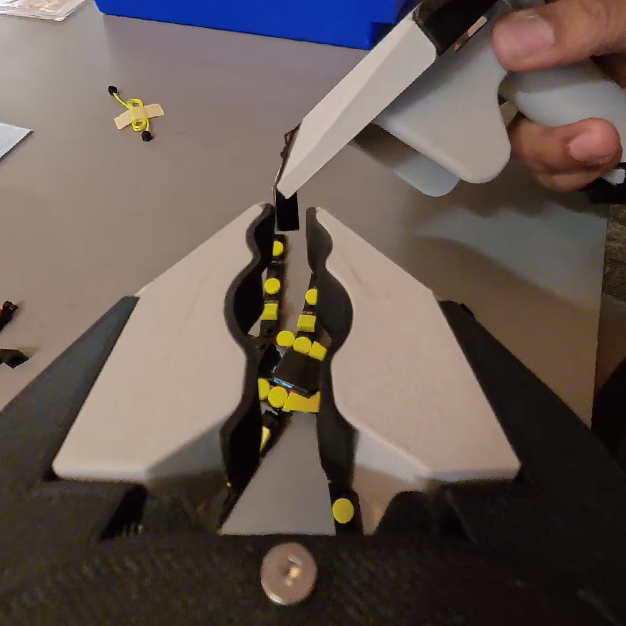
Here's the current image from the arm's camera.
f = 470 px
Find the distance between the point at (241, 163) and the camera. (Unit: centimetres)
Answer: 29.1 cm.
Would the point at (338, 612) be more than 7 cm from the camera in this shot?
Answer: No.
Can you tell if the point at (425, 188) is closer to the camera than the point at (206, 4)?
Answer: Yes.
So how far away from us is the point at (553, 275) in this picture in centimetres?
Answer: 23.8 cm.
